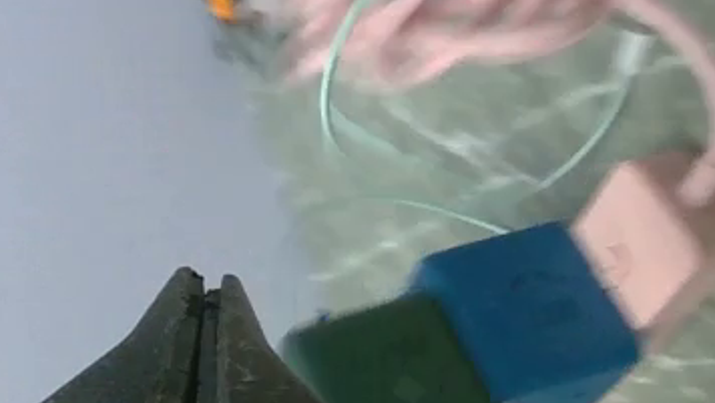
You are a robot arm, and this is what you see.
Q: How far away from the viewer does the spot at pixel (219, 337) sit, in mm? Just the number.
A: 109
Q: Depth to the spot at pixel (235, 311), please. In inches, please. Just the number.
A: 4.8
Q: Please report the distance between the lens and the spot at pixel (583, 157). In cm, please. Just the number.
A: 36.4
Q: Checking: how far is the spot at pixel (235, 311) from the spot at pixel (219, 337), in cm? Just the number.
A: 1.2
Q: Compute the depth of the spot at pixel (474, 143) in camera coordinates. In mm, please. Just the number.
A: 434
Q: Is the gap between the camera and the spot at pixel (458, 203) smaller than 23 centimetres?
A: Nope
